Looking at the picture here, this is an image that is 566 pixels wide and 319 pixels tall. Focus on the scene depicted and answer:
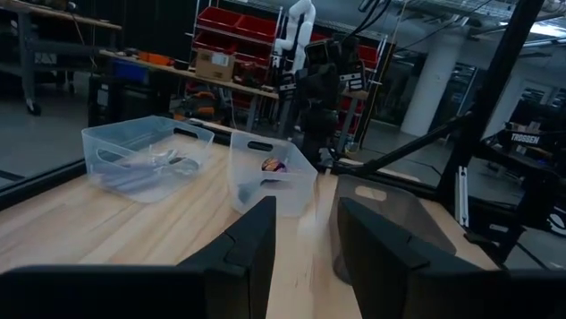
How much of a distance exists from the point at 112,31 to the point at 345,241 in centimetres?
461.6

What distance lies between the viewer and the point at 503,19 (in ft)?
15.205

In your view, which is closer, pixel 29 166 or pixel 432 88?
pixel 29 166

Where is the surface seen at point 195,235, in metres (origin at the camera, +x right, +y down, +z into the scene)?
(-0.120, 0.103, 0.394)

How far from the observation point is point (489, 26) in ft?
15.740

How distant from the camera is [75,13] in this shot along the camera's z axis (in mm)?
3577

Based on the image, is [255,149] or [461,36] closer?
[255,149]

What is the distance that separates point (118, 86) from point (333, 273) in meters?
3.090

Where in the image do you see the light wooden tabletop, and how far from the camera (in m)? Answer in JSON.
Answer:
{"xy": [103, 232], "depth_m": 0.354}

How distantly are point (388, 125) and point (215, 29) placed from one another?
3411mm

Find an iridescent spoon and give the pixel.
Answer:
(274,166)

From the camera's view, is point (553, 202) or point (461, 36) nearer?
point (553, 202)

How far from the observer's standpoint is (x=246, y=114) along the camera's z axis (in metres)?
3.584

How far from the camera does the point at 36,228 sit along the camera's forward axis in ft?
1.092

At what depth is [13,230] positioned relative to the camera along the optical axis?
0.322 m

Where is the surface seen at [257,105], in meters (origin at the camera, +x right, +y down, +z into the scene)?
(-0.303, -0.629, 3.386)

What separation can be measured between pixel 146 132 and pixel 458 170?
743mm

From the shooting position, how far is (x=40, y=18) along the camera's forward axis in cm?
320.1

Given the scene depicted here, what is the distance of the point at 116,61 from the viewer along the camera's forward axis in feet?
10.285
